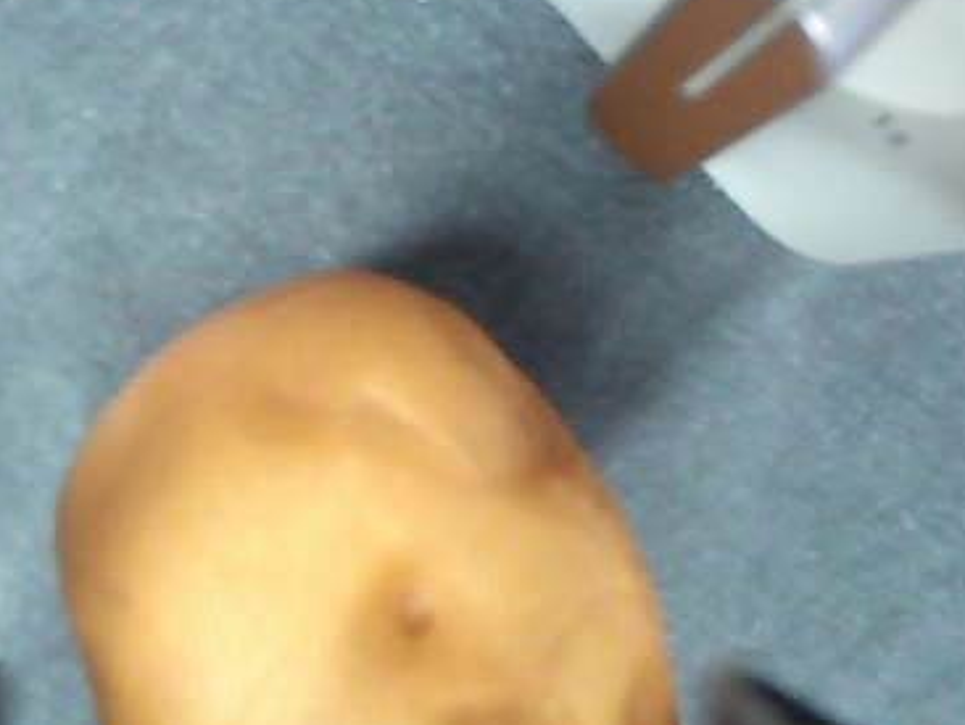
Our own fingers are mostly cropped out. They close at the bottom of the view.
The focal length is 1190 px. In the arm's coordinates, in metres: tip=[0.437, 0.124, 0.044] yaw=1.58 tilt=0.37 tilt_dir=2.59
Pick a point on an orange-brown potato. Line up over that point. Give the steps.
Orange-brown potato: at (378, 655)
Where the gripper would land: (370, 692)
Gap right in the image ≈ -0.006 m
Gap up in the image ≈ 0.011 m
Image right, in the arm's axes = (cos(yaw), sin(yaw)) = (cos(1.58), sin(1.58)) = (-0.009, 1.000)
Image up, in the arm's axes = (-sin(yaw), cos(yaw)) = (-1.000, -0.009)
Move = gap right × image right + gap up × image up = -0.006 × (-0.009, 1.000) + 0.011 × (-1.000, -0.009) = (-0.011, -0.006) m
Target = tip + move = (0.437, 0.124) + (-0.011, -0.006) = (0.426, 0.118) m
Length of the move = √((-0.011)² + (-0.006)²) = 0.013 m
Lined up to begin with (within 0.02 m)? 0.013 < 0.02, so yes
